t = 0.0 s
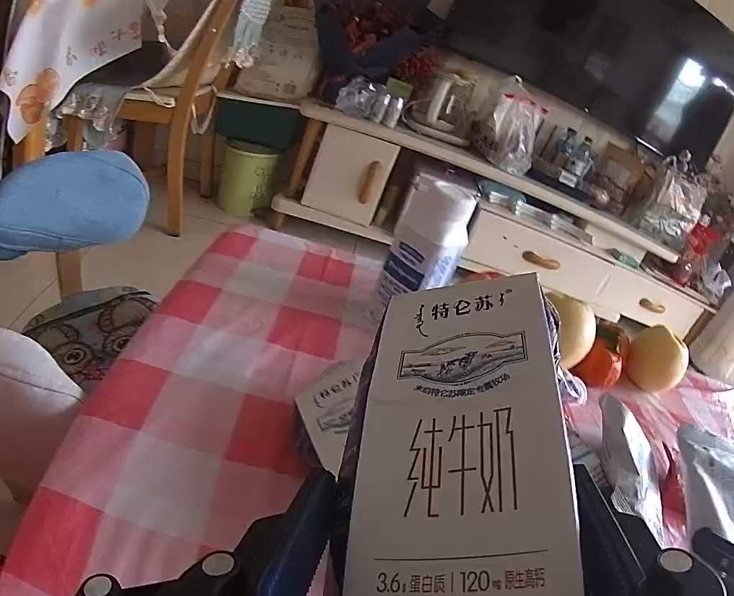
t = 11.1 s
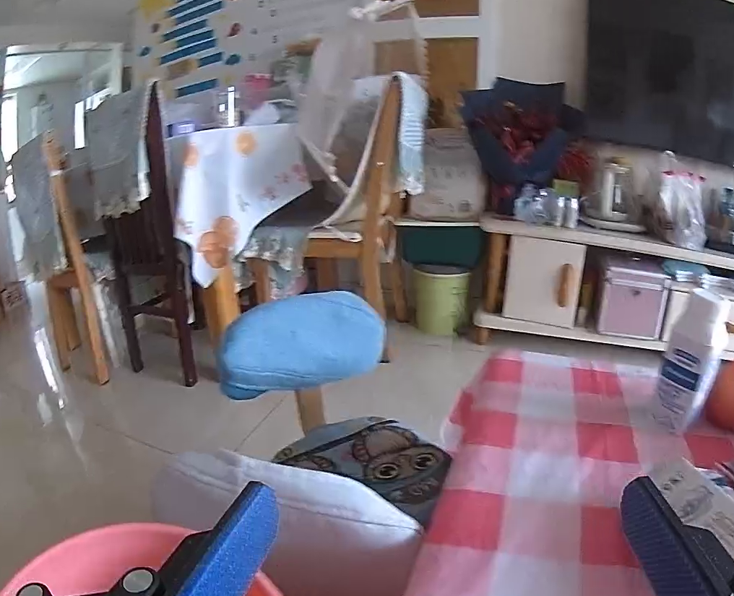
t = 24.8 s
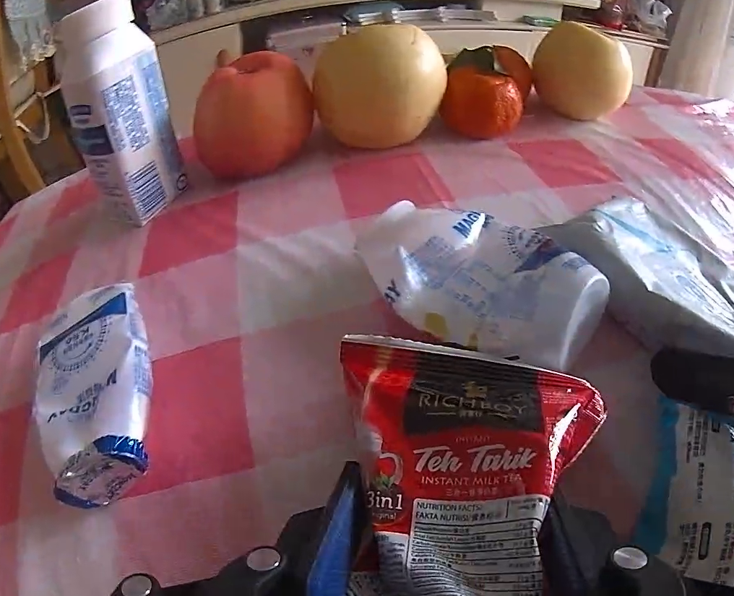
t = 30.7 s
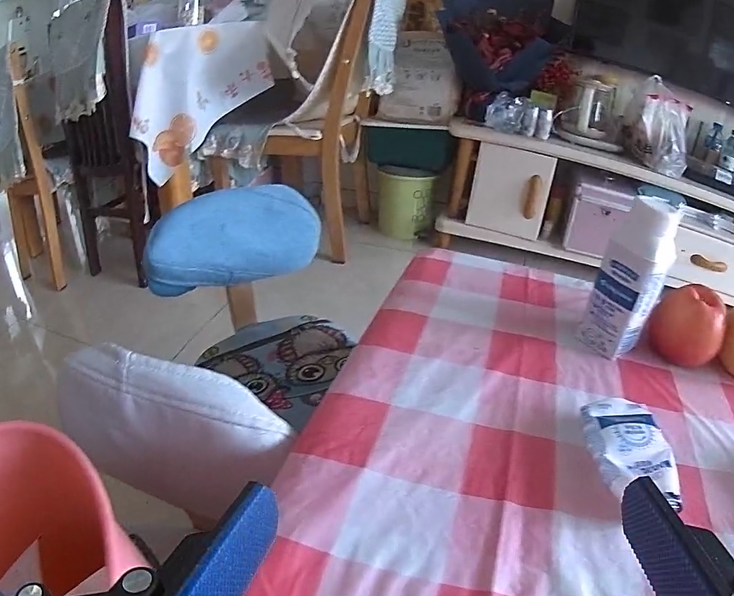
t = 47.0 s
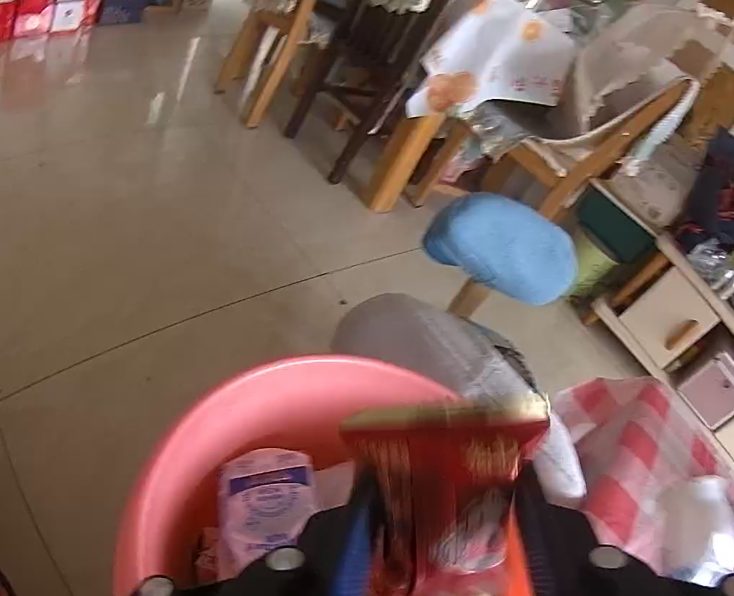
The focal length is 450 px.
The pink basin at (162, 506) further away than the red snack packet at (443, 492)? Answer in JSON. {"answer": true}
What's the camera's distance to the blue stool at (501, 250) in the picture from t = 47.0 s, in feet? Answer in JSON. {"answer_ft": 2}
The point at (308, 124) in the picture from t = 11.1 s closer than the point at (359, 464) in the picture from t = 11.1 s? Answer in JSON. {"answer": false}
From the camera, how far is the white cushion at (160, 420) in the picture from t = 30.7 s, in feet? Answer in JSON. {"answer_ft": 1}
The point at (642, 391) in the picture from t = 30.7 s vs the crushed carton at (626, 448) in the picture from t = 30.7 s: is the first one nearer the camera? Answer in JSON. {"answer": false}
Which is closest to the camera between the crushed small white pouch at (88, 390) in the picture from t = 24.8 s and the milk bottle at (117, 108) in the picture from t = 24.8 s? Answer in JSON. {"answer": "crushed small white pouch"}
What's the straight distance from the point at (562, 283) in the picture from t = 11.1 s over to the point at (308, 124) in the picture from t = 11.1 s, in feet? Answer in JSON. {"answer_ft": 3}
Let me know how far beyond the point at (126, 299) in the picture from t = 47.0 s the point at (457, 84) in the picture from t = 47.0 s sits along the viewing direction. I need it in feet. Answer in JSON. {"answer_ft": 1}
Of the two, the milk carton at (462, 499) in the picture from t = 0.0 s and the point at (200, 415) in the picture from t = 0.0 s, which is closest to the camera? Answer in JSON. {"answer": "milk carton at (462, 499) in the picture from t = 0.0 s"}
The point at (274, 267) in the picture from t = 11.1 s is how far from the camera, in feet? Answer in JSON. {"answer_ft": 5}
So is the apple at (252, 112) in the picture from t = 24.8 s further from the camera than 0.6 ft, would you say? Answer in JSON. {"answer": true}
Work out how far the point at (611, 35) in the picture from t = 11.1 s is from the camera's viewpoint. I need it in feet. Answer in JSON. {"answer_ft": 4}
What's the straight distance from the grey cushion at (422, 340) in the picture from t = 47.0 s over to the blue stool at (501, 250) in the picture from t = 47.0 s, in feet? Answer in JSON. {"answer_ft": 1}
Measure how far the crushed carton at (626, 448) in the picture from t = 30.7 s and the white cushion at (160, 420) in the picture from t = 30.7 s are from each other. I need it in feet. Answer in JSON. {"answer_ft": 1}
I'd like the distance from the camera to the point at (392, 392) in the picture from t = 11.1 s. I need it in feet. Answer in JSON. {"answer_ft": 4}
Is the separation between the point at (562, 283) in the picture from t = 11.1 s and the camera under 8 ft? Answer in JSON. {"answer": true}
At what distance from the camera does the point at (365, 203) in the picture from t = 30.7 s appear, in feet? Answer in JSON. {"answer_ft": 6}
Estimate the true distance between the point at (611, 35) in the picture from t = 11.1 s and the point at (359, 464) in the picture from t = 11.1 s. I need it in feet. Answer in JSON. {"answer_ft": 5}
